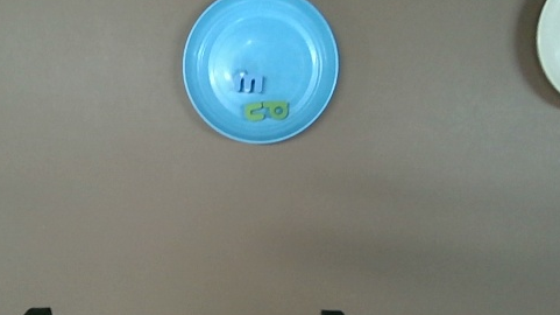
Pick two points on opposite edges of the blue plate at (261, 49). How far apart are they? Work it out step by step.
Physical size ≈ 19.9 cm
Opposite edges: (183, 64), (338, 64)
Apparent size = 338 - 183 = 155 px
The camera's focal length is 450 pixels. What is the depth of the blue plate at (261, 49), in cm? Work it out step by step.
Depth = focal length * physical size / apparent size = 450 * 19.9 / 155 = 57.8 cm
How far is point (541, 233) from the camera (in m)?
0.60
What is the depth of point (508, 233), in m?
0.61
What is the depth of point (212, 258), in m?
0.63
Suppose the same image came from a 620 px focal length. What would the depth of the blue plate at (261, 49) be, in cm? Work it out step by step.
Depth = focal length * physical size / apparent size = 620 * 19.9 / 155 = 79.6 cm
